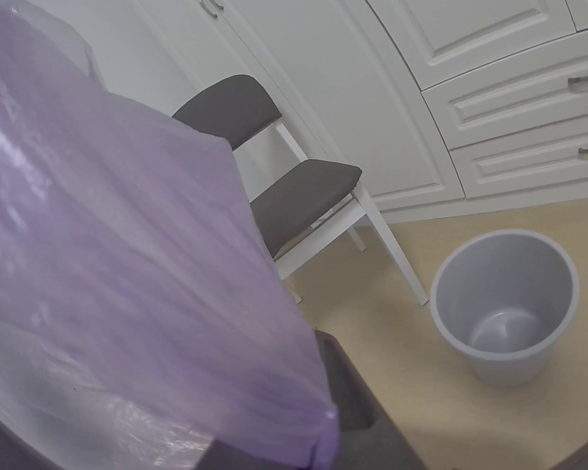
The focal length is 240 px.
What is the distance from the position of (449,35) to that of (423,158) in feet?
1.153

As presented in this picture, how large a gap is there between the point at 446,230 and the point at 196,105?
0.898m

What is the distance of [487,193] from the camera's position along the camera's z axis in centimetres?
59.9

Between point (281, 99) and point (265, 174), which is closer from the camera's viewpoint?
point (281, 99)

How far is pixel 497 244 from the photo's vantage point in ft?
1.161

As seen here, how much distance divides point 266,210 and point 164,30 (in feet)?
3.109

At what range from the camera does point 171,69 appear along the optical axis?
0.876 m

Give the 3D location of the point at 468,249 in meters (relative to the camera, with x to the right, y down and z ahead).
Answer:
(0.310, 0.032, 0.379)

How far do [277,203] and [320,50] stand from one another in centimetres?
44.4

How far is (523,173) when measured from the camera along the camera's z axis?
489mm

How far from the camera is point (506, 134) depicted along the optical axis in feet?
1.470

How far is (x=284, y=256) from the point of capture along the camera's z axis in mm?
461

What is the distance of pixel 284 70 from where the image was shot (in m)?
0.668

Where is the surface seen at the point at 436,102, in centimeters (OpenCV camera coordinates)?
(36.0, -32.5, 50.2)

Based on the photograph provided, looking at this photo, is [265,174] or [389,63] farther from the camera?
[265,174]

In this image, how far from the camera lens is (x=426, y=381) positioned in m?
0.469

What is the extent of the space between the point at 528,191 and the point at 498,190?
0.090 metres

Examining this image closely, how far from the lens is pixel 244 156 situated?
3.664ft

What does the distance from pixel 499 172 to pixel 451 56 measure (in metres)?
0.346

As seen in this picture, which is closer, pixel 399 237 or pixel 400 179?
pixel 400 179

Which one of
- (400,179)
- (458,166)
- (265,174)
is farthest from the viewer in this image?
(265,174)

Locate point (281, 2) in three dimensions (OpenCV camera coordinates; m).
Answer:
(-0.042, -0.628, 0.493)

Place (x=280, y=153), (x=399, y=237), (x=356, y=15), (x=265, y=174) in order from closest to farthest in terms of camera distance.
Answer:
1. (x=356, y=15)
2. (x=399, y=237)
3. (x=280, y=153)
4. (x=265, y=174)
